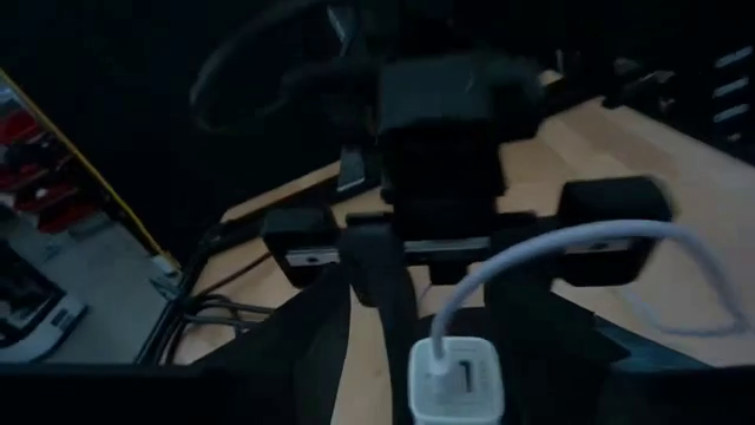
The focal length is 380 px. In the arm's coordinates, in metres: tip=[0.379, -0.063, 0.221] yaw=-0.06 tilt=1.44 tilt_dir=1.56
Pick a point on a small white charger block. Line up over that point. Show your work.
Small white charger block: at (460, 403)
Spot straight below the gripper: (464, 390)
Gap right in the image ~ -0.003 m
Gap up in the image ~ -0.001 m
Image right, in the arm's axes = (cos(yaw), sin(yaw)) = (cos(-0.06), sin(-0.06)) = (0.998, -0.060)
Image up, in the arm's axes = (-sin(yaw), cos(yaw)) = (0.060, 0.998)
Move = gap right * image right + gap up * image up = -0.003 * (0.998, -0.060) + (-0.001) * (0.060, 0.998) = (-0.003, -0.001) m
Goal = tip + move = (0.379, -0.063) + (-0.003, -0.001) = (0.376, -0.064) m
Length of the move = sqrt((-0.003)**2 + (-0.001)**2) = 0.003 m
Lined up before moving (within 0.02 m)? 0.003 < 0.02, so yes
